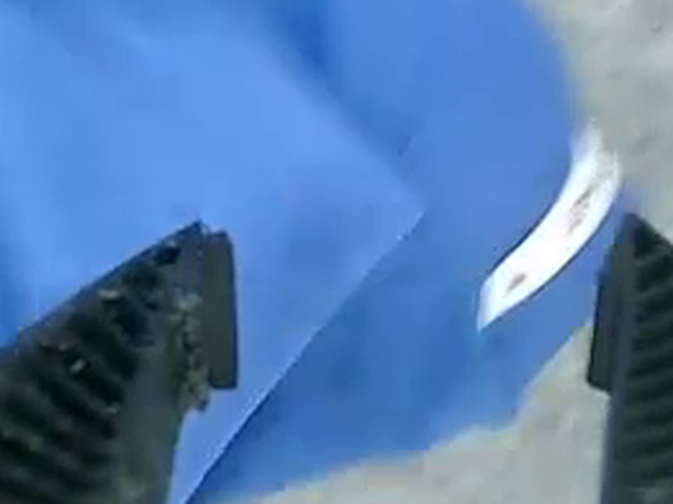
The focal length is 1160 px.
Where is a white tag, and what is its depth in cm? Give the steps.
Position in the image: (553, 235)
Edge pixels: (505, 312), (608, 152)
Size in the image = sqrt((608 - 505)^2 + (312 - 152)^2) = 190 px
Physical size: about 3.7 cm
Distance from the camera = focal length * physical size / size in the image = 1160 * 3.7 / 190 = 22.6 cm
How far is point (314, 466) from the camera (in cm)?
22.9
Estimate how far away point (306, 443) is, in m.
0.23
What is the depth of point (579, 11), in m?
0.21
